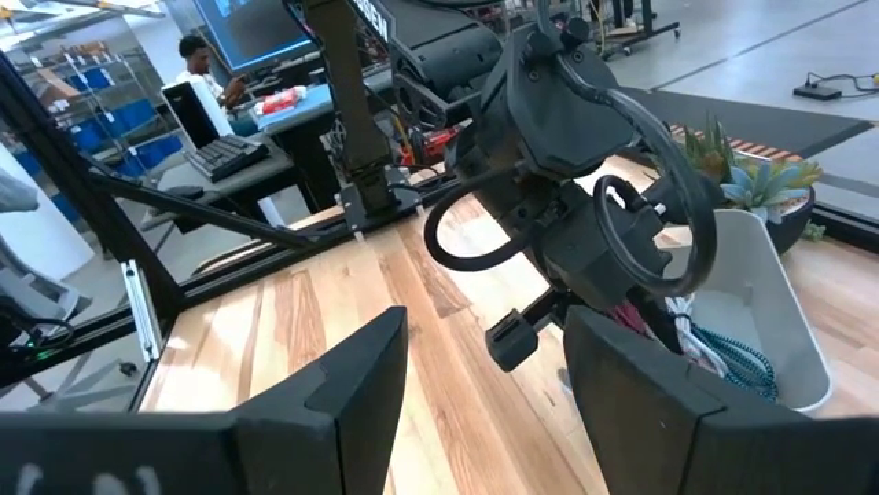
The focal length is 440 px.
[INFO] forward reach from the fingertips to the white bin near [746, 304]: 230 millimeters.
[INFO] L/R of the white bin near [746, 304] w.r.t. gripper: Right.
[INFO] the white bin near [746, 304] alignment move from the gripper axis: Right 238 millimeters, down 116 millimeters.
